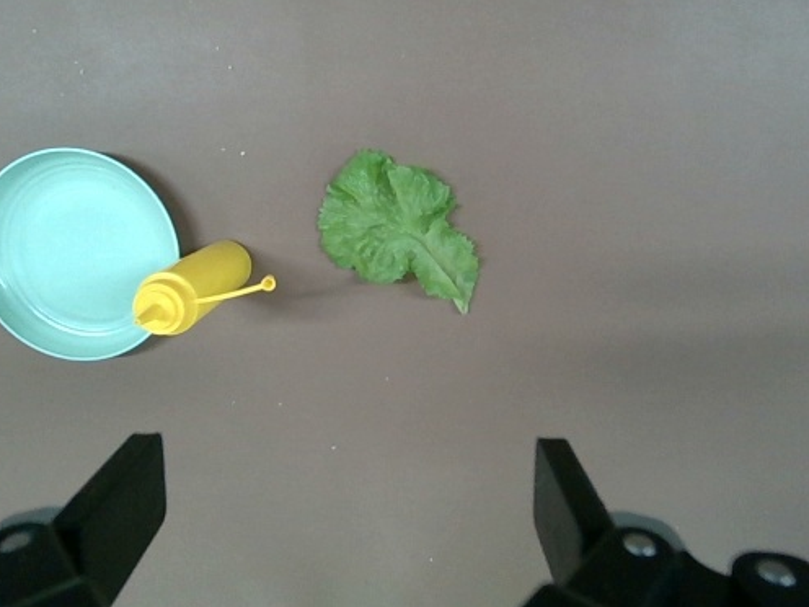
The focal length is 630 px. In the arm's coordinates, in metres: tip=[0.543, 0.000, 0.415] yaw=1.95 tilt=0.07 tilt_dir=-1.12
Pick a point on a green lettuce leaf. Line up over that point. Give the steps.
Green lettuce leaf: at (384, 227)
Going straight down, the gripper lands at: (410, 235)
Gap right in the image ~ -0.023 m
Gap up in the image ~ 0.007 m
Image right, in the arm's axes = (cos(yaw), sin(yaw)) = (cos(1.95), sin(1.95)) = (-0.370, 0.929)
Image up, in the arm's axes = (-sin(yaw), cos(yaw)) = (-0.929, -0.370)
Move = gap right * image right + gap up * image up = -0.023 * (-0.370, 0.929) + 0.007 * (-0.929, -0.370) = (0.002, -0.024) m
Target = tip + move = (0.543, 0.000) + (0.002, -0.024) = (0.545, -0.024) m
Distance to move = sqrt(0.002**2 + (-0.024)**2) = 0.024 m
Lined up before moving (within 0.02 m)? 0.024 >= 0.02, so no
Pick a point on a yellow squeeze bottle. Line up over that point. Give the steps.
Yellow squeeze bottle: at (185, 292)
Going straight down, the gripper lands at: (410, 235)
Gap right in the image ~ -0.156 m
Gap up in the image ~ -0.023 m
Image right, in the arm's axes = (cos(yaw), sin(yaw)) = (cos(1.95), sin(1.95)) = (-0.370, 0.929)
Image up, in the arm's axes = (-sin(yaw), cos(yaw)) = (-0.929, -0.370)
Move = gap right * image right + gap up * image up = -0.156 * (-0.370, 0.929) + (-0.023) * (-0.929, -0.370) = (0.079, -0.136) m
Target = tip + move = (0.543, 0.000) + (0.079, -0.136) = (0.622, -0.136) m
Distance to move = sqrt(0.079**2 + (-0.136)**2) = 0.157 m
Lined up before moving (within 0.02 m)? 0.157 >= 0.02, so no
